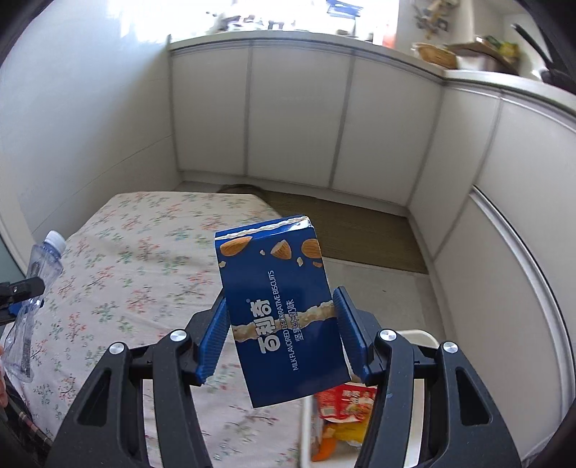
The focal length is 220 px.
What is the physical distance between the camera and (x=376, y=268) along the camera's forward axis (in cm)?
74.6

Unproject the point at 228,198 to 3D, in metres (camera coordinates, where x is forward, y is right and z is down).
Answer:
(0.516, -0.129, -0.096)

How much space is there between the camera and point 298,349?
3.78 inches

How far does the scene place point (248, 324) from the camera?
99mm

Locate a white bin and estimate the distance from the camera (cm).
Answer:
(421, 338), 27.6 cm

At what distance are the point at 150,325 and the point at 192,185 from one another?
98.1 cm

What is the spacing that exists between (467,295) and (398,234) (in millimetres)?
503

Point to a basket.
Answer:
[436,54]

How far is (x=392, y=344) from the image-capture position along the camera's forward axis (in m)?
0.068

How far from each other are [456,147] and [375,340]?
2.664ft

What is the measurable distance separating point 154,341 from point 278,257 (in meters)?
0.260

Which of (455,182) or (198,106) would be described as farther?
(198,106)

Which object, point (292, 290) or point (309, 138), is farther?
point (309, 138)

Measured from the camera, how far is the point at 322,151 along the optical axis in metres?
0.878

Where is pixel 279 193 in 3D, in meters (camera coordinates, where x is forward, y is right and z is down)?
(1.071, -0.017, -0.217)

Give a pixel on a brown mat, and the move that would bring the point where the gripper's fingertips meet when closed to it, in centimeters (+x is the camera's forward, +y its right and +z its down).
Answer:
[346, 230], offset (76.6, 26.2, -6.8)

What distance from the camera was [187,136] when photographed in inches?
36.58

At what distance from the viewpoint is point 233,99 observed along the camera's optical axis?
78.9 cm

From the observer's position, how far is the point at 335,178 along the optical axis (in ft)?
3.111

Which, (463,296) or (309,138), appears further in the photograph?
(309,138)

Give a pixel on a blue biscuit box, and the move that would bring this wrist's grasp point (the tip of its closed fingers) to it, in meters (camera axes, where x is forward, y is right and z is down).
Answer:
[284, 310], offset (-0.027, 0.000, -0.002)
